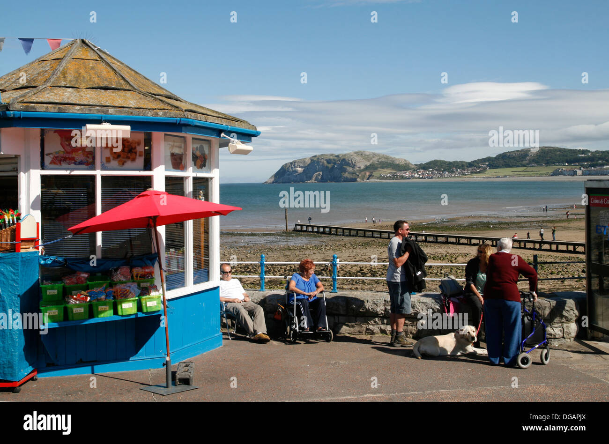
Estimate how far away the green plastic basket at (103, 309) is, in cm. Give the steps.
Edge pixels: (92, 308), (113, 308)
True size ≈ 24.7 cm
Size in the image = 113 − 92 = 21 px
Focal length ≈ 530 px
Depth = focal length × true size ÷ size in the image = 530 × 24.7 ÷ 21 = 623.4 cm
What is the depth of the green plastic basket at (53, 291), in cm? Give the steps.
Edge pixels: (41, 293), (62, 293)
True size ≈ 24.6 cm
Size in the image = 62 − 41 = 21 px
Depth = focal length × true size ÷ size in the image = 530 × 24.6 ÷ 21 = 620.9 cm
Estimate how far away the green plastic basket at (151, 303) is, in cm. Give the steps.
Edge pixels: (140, 303), (162, 303)
True size ≈ 25.9 cm
Size in the image = 162 − 140 = 22 px
Depth = focal length × true size ÷ size in the image = 530 × 25.9 ÷ 22 = 624.0 cm
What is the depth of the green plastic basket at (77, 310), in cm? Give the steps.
Edge pixels: (67, 311), (88, 311)
True size ≈ 24.9 cm
Size in the image = 88 − 67 = 21 px
Depth = focal length × true size ÷ size in the image = 530 × 24.9 ÷ 21 = 628.4 cm
